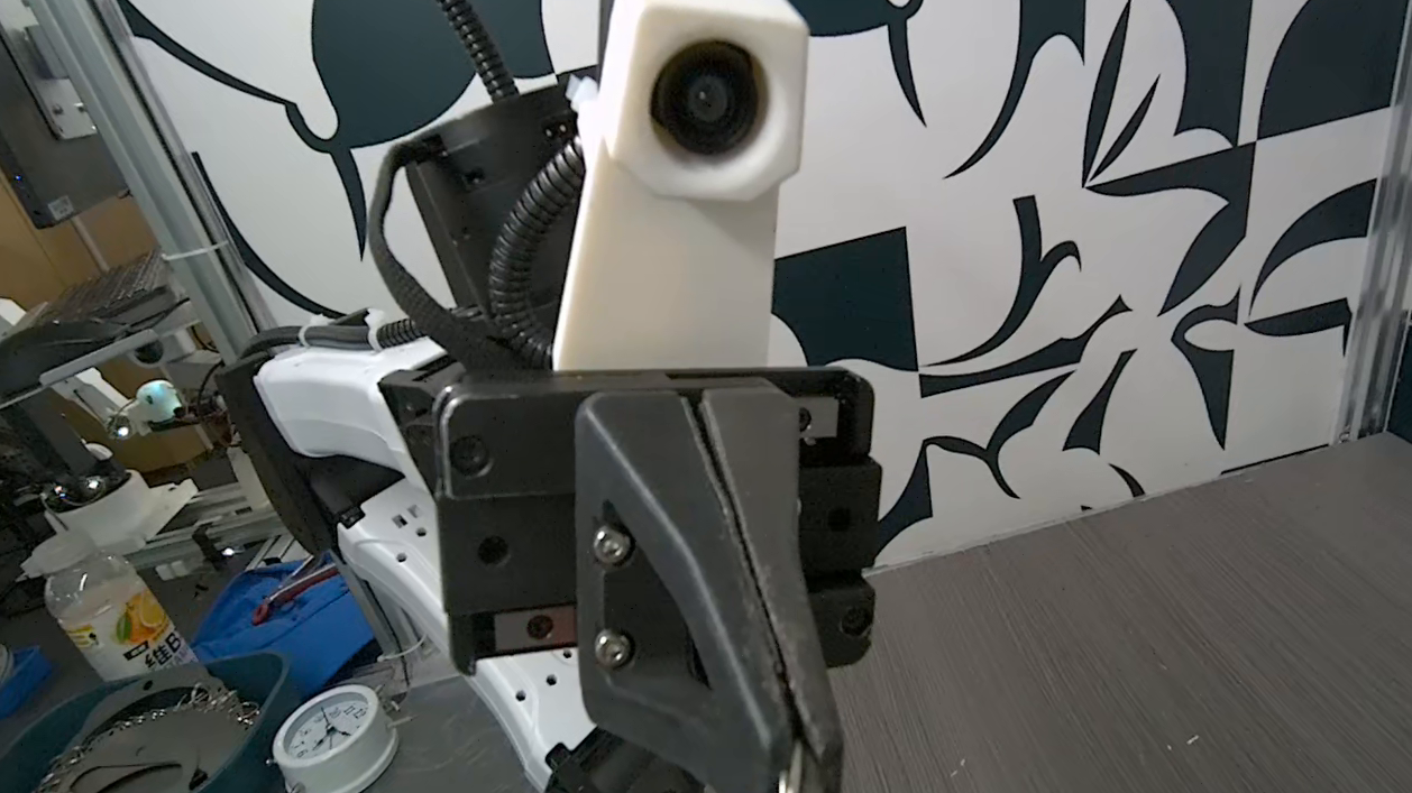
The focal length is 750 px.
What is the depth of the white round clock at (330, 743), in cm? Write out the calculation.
True size ~ 8.7 cm
Edges: (308, 701), (357, 792)
Apparent size = sqrt((357 - 308)**2 + (792 - 701)**2) = 103 px
Depth = focal length * true size / apparent size = 750 * 8.7 / 103 = 63.3 cm
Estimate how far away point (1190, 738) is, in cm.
52.6
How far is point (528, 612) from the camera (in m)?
0.174
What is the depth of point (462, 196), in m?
0.212
